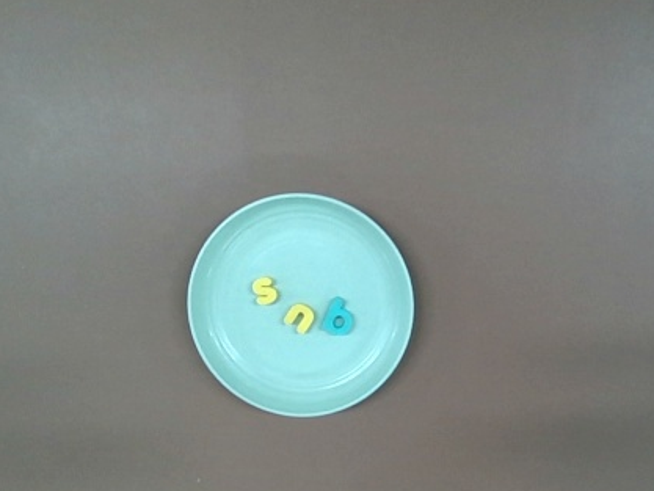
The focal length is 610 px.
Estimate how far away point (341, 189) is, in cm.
53.9
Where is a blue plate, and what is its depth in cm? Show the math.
Position in the image: (323, 251)
Edge pixels: (188, 305), (413, 305)
Apparent span = 413 − 188 = 225 px
True span ≈ 19.9 cm
Depth = focal length × true span ÷ apparent span = 610 × 19.9 ÷ 225 = 54.0 cm
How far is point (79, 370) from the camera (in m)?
0.576
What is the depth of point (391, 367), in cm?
54.6
